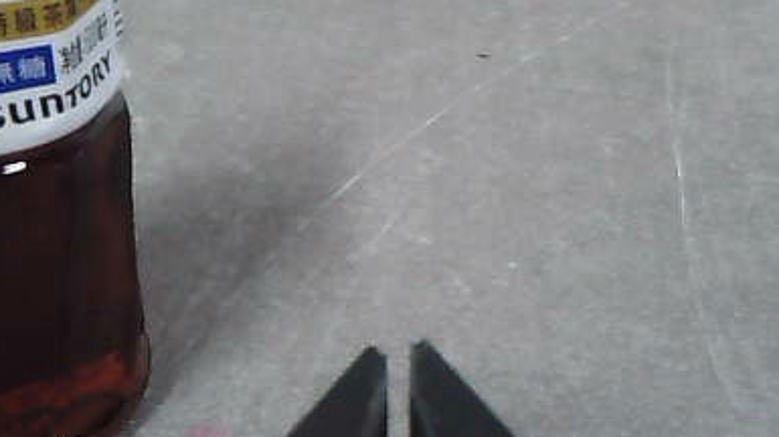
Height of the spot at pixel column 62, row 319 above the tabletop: 5.0 centimetres
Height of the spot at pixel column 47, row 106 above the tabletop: 10.7 centimetres
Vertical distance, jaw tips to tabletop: 11.4 centimetres
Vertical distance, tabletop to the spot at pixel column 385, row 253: 0.0 centimetres
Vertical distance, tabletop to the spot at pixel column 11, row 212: 8.3 centimetres
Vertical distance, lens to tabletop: 20.7 centimetres
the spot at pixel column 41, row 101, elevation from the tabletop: 10.8 centimetres
